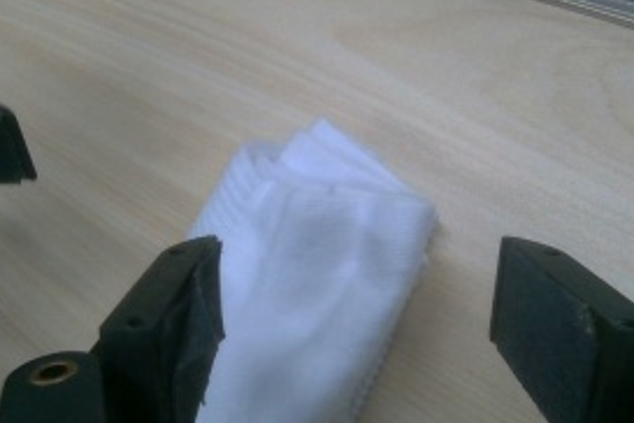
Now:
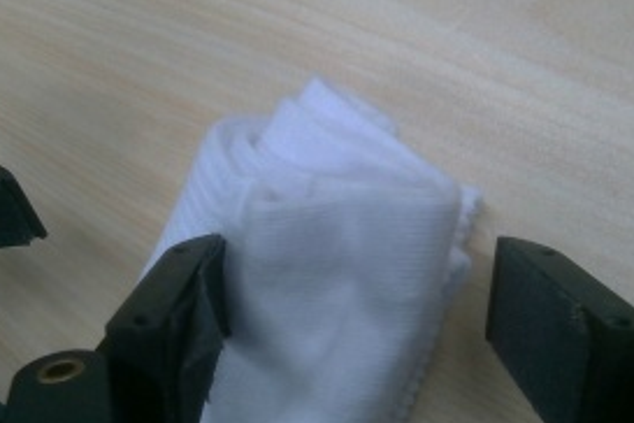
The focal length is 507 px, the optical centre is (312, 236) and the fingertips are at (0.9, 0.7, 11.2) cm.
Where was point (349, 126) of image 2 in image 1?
[349, 154]
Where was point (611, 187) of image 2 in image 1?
[531, 215]
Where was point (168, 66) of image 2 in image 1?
[194, 102]
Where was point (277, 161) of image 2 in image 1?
[293, 174]
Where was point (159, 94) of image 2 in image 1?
[184, 123]
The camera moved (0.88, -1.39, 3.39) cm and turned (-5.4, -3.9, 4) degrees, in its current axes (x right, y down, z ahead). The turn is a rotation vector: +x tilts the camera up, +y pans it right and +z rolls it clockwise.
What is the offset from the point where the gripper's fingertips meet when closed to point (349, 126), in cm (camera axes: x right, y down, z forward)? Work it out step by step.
In image 1: (349, 154)
Lens distortion: small
Without the rotation = (349, 154) rotated by (5.4, 3.9, -4) degrees = (377, 100)
Disparity in x = 377 − 349 = 28 px
Pixels from centre = 377 − 312 = 65 px
Depth = (focal length × move right − pixels from centre × move ahead) ÷ disparity = (507 × 0.88 − 65 × 3.39) ÷ 28 = (446.16 − 220.35) ÷ 28 = 225.81 ÷ 28 = 8.1 cm
Right of the camera = (x − centre x) × depth ÷ focal length = (349 − 312) × 8.1 ÷ 507 = 0.6 cm
Down from the camera = (y − centre y) × depth ÷ focal length = (126 − 236) × 8.1 ÷ 507 = -1.8 cm
From the fingertips = (right, down, depth) − fingertips = (0.6, -1.8, 8.1) − (0.9, 0.7, 11.2) = (-0.3, -2.5, -3.1) cm
Between the fingers? no
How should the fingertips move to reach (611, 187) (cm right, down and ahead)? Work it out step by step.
In image 1: (531, 215)
Lens distortion: small
Without the rotation = (531, 215) rotated by (5.4, 3.9, -4) degrees = (572, 148)
Disparity in x = 572 − 611 = -39 px
Pixels from centre = 572 − 312 = 260 px
Depth = (focal length × move right − pixels from centre × move ahead) ÷ disparity = (507 × 0.88 − 260 × 3.39) ÷ (-39) = (446.16 − 881.4) ÷ (-39) = -435.24 ÷ (-39) = 11.2 cm
Right of the camera = (x − centre x) × depth ÷ focal length = (611 − 312) × 11.2 ÷ 507 = 6.6 cm
Down from the camera = (y − centre y) × depth ÷ focal length = (187 − 236) × 11.2 ÷ 507 = -1.1 cm
From the fingertips = (right, down, depth) − fingertips = (6.6, -1.1, 11.2) − (0.9, 0.7, 11.2) = (5.7, -1.8, 0.0) cm
Between the fingers? no
